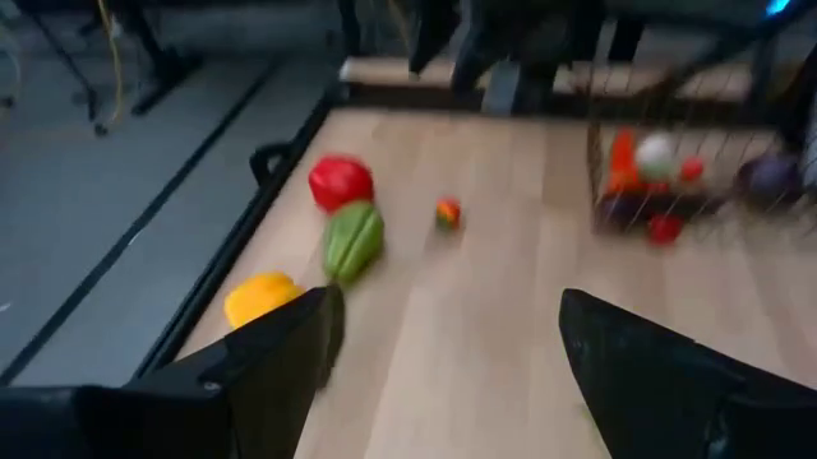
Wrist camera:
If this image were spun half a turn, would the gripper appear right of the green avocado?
no
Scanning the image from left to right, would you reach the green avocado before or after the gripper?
before
